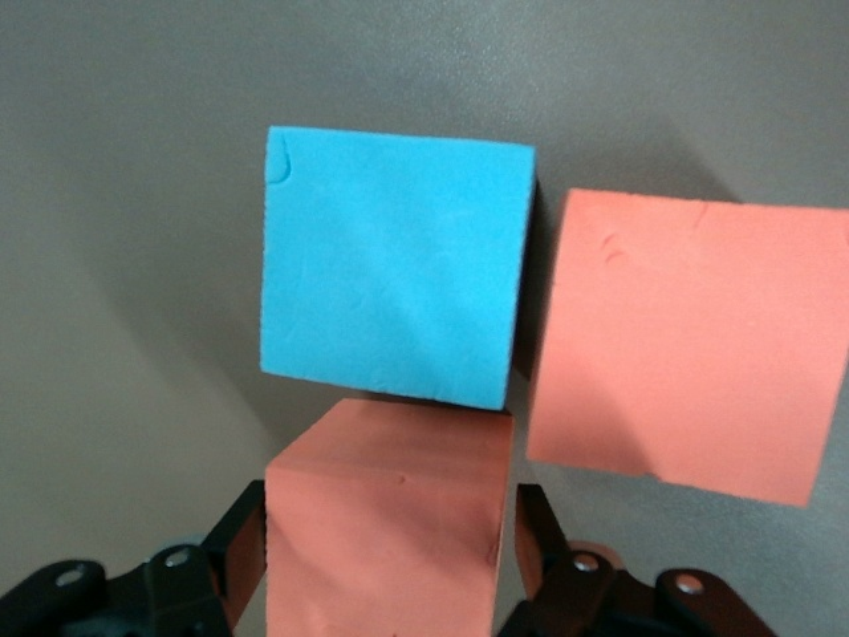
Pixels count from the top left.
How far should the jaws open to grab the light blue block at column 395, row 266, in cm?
6.0 cm

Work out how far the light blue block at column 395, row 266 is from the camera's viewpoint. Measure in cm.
11.6 cm

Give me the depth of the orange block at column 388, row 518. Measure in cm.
12.6 cm

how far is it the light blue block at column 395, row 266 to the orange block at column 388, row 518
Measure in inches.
2.4 in

